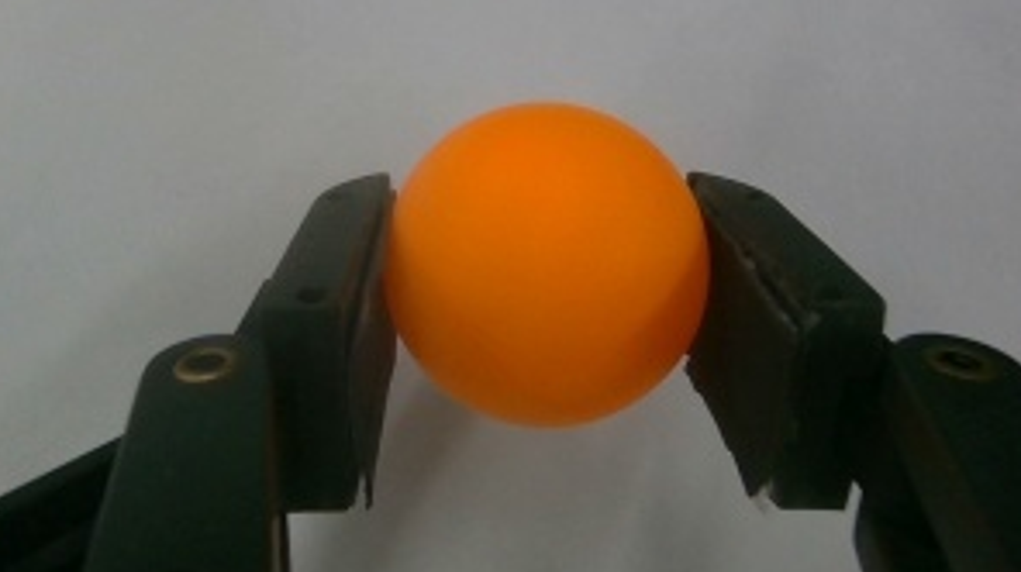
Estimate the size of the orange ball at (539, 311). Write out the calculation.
Real span: about 3.4 cm
Endpoints: (521, 423), (574, 107)
Span in pixels = sqrt((574 - 521)^2 + (423 - 107)^2) = 320 px
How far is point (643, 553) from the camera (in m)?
0.123
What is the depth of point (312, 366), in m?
0.071
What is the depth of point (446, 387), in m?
0.083
